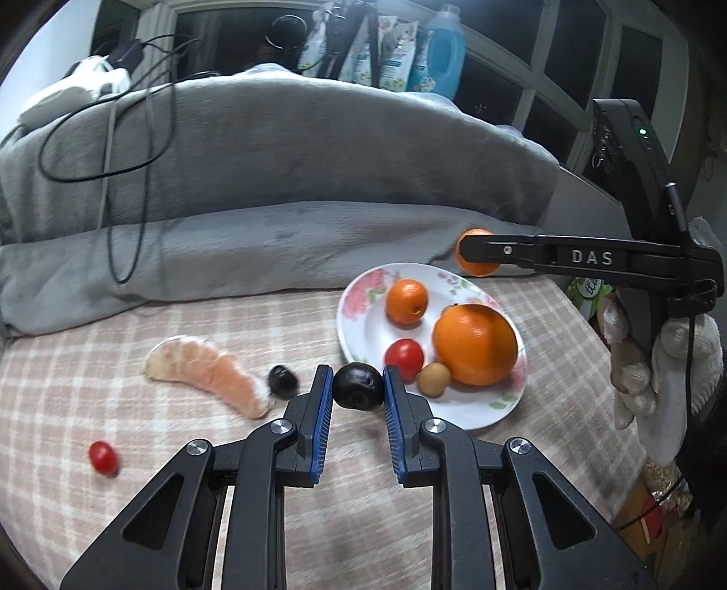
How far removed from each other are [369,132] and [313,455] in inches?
10.62

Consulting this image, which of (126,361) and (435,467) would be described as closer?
(435,467)

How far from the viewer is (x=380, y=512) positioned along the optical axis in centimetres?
14.5

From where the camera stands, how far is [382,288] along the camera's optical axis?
0.883ft

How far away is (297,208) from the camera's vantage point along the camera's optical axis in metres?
0.256

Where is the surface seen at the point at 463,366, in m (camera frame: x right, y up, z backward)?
(0.079, -0.049, -0.196)

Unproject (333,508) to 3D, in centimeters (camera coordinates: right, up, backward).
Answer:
(-1.6, -13.4, -14.3)

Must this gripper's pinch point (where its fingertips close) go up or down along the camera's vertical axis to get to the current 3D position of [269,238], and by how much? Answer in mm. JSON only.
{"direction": "up", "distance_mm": 92}

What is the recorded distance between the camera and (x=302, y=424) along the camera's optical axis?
3.18 inches

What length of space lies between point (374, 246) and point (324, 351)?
0.418 feet

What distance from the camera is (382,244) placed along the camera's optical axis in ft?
0.981

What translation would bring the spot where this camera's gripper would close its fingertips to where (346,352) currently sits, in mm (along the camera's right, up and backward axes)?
(-8, -2, -64)

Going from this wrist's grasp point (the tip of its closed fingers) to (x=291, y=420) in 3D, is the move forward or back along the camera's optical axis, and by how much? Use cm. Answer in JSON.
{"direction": "back", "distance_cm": 4.9}

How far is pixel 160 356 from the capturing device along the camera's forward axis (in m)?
0.174

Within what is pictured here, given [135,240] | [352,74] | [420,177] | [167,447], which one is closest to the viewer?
[167,447]

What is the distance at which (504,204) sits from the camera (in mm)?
358

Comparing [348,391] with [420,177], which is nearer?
[348,391]

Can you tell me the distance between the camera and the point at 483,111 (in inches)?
38.75

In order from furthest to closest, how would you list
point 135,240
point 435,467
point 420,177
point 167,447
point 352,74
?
point 352,74 → point 420,177 → point 135,240 → point 167,447 → point 435,467

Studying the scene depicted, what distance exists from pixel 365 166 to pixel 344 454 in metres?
0.263

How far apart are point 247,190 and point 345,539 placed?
298 mm

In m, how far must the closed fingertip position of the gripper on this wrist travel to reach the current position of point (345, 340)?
0.073

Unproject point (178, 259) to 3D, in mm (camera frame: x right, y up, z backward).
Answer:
(-159, 37, -208)

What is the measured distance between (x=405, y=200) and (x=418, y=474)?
29.8cm

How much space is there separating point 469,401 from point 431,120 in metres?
0.277

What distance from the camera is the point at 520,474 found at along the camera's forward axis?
5.4cm

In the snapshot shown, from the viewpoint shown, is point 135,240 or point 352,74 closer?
point 135,240
